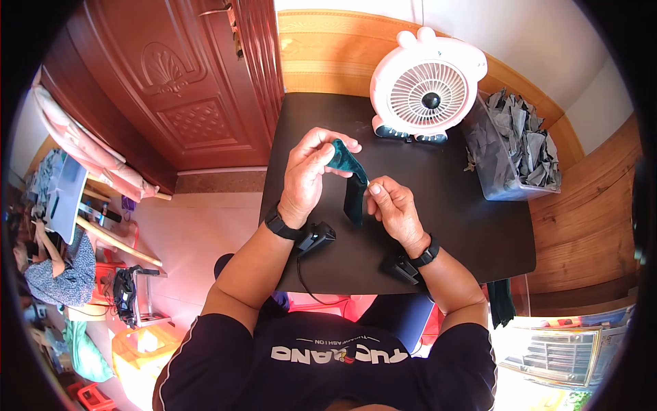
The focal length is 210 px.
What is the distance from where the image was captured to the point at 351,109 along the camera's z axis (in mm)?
497

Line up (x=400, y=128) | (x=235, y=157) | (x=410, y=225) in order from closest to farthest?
(x=410, y=225)
(x=400, y=128)
(x=235, y=157)

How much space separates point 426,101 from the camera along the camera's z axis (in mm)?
349

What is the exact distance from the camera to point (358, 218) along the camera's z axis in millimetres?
357

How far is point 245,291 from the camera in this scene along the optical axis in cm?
28.8

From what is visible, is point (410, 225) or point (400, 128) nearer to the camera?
point (410, 225)

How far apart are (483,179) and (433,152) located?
0.164m

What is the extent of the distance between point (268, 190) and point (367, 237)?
0.222 meters

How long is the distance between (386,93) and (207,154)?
1.085 meters

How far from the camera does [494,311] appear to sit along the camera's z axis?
1.628ft

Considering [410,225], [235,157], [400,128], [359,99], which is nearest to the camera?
[410,225]

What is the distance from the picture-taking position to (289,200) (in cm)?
27.5

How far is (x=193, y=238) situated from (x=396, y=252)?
113.8 centimetres

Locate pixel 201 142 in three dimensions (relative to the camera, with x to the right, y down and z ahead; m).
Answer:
(-0.673, -0.366, 0.949)

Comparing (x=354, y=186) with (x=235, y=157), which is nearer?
(x=354, y=186)

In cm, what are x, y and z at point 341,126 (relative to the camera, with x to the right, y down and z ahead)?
(3.7, -19.9, 47.0)

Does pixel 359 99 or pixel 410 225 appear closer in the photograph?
pixel 410 225

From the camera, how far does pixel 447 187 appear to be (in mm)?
479

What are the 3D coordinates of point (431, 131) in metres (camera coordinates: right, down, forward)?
(0.262, -0.196, 0.445)

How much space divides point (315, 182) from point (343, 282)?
21.5 cm

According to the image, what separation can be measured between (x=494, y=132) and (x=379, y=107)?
301 mm

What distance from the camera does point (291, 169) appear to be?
25.6 centimetres

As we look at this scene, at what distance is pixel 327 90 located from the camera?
19.93 inches
